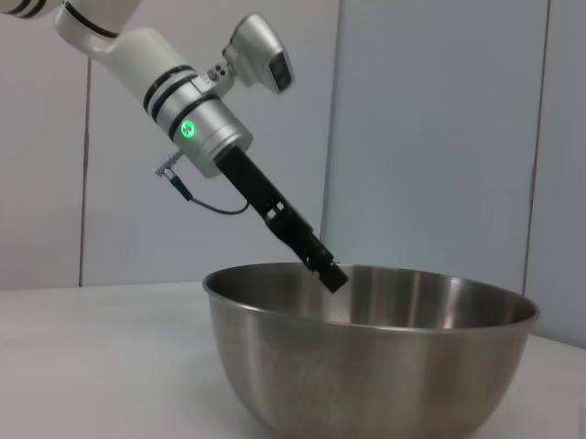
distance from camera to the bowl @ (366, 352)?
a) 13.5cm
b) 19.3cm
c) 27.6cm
c)

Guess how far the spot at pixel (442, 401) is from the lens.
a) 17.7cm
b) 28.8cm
b)

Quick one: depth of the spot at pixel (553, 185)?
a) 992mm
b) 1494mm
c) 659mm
c)

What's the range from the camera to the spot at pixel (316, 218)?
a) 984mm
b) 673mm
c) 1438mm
a)

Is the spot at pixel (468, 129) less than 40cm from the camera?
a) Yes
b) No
b)

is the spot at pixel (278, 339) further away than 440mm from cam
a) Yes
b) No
b)

